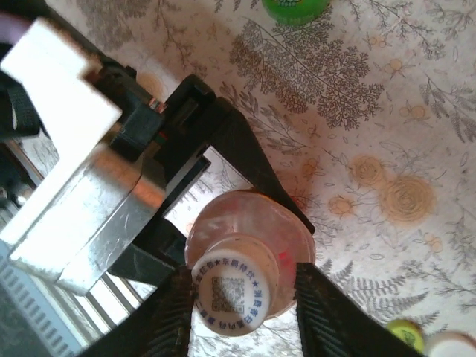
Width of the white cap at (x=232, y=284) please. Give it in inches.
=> 0.9 inches
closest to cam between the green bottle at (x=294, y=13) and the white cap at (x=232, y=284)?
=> The white cap
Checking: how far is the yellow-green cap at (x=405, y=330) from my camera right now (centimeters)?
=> 24.3 centimeters
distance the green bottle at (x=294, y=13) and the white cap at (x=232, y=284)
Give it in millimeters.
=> 246 millimeters
